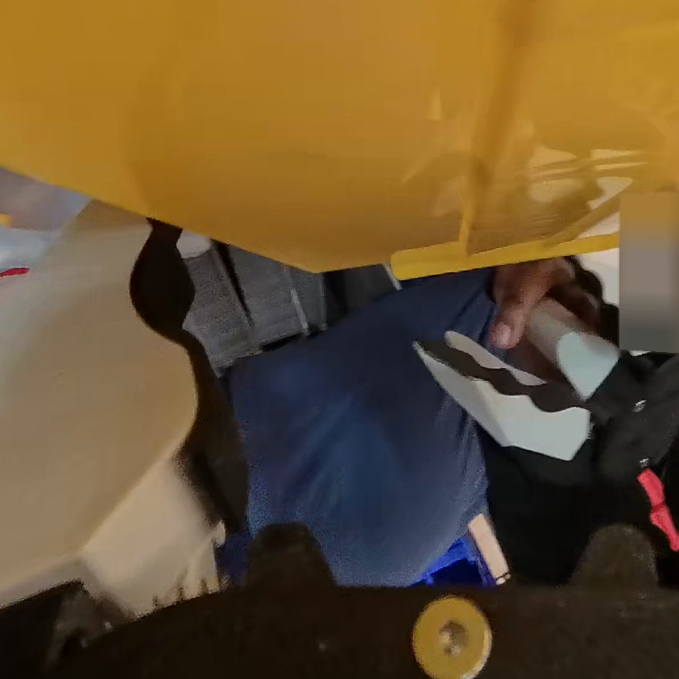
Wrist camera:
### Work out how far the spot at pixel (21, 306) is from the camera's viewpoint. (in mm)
Roughly 97 mm.

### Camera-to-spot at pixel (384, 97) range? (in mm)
Roughly 44 mm.

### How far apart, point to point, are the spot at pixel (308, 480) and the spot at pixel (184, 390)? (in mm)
Roughly 782 mm.

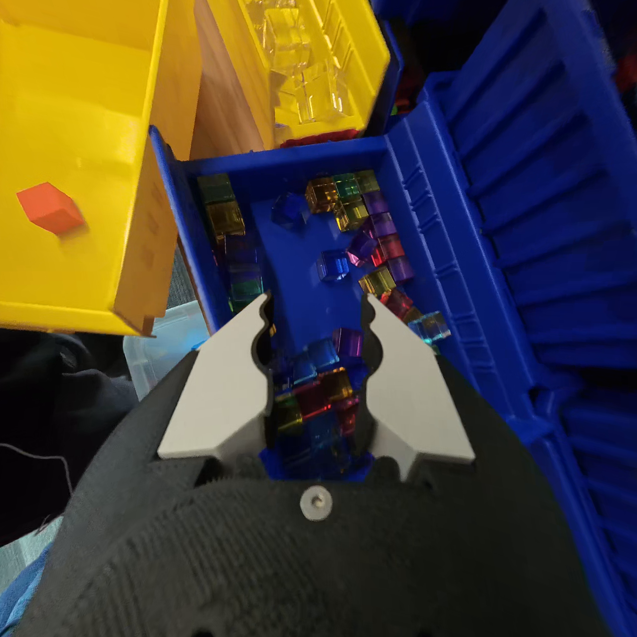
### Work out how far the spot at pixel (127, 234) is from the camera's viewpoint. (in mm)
Roughly 154 mm.

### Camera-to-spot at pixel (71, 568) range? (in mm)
Roughly 45 mm.

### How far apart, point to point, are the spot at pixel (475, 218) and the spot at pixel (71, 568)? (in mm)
Roughly 270 mm.

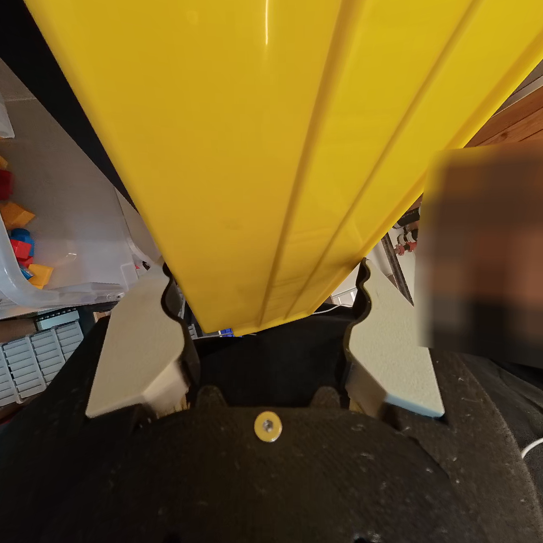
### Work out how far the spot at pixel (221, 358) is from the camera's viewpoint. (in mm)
Roughly 270 mm.

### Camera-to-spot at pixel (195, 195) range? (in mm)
Roughly 76 mm.

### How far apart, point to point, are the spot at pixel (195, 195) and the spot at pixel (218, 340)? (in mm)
Roughly 287 mm.

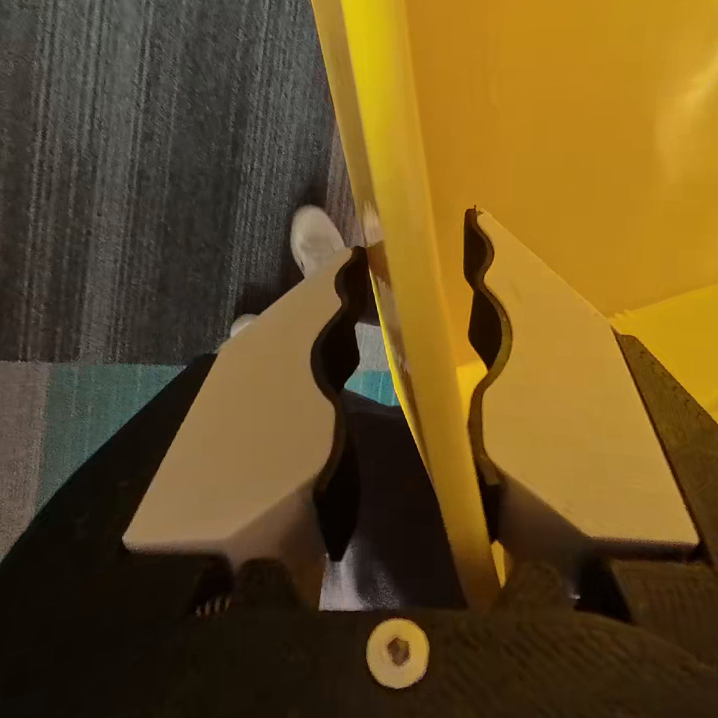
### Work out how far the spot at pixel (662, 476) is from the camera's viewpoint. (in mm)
Roughly 71 mm.

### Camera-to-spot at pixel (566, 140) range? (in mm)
Roughly 169 mm.

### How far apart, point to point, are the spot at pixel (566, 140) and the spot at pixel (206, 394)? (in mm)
Roughly 150 mm.

